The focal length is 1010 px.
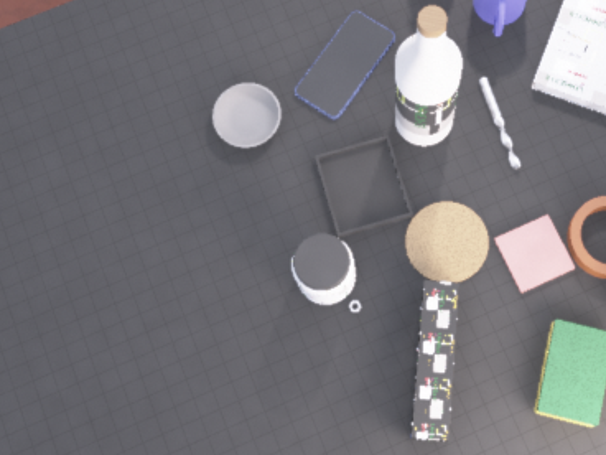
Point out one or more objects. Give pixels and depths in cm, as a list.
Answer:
- sponge (573,373): 119.4 cm
- phone (344,65): 133.4 cm

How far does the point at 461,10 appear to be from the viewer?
1.35m

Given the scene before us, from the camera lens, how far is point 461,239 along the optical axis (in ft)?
4.17

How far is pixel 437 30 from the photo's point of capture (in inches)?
40.22

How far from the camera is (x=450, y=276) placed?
4.136 ft

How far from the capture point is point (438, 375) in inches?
47.15

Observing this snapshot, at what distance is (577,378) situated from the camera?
1.19 meters
